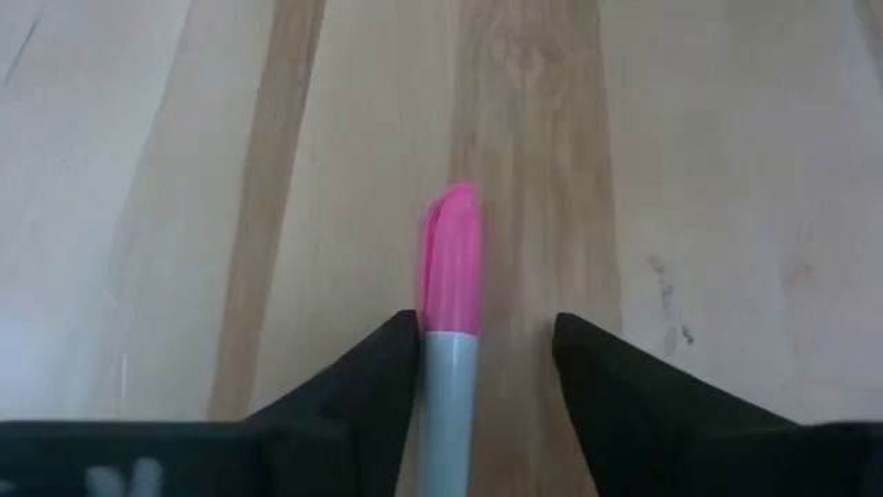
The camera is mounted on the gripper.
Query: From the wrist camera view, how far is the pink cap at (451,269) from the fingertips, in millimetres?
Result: 17 millimetres
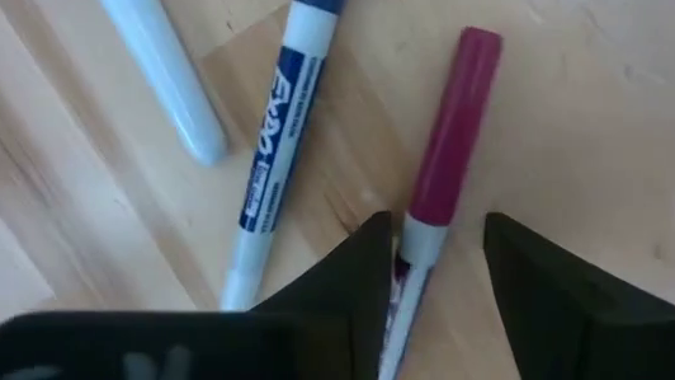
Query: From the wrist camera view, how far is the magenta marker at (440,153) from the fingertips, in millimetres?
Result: 27 millimetres
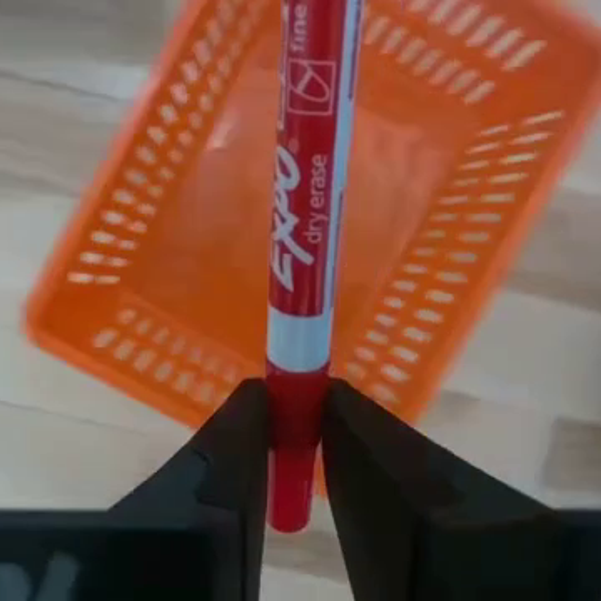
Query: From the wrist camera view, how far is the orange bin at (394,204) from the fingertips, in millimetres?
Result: 122 millimetres
